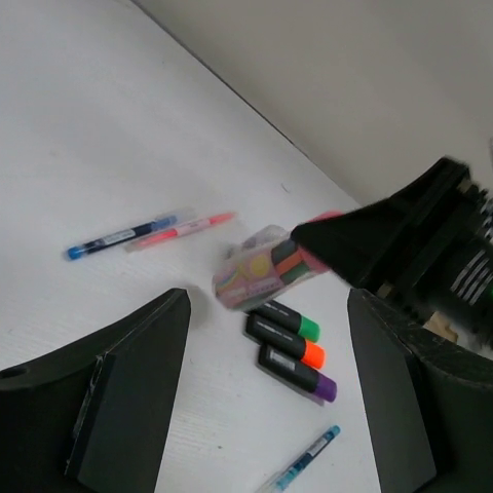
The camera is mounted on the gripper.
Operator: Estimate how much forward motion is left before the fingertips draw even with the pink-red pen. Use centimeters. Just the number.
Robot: 20.0
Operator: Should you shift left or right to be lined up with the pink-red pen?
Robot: left
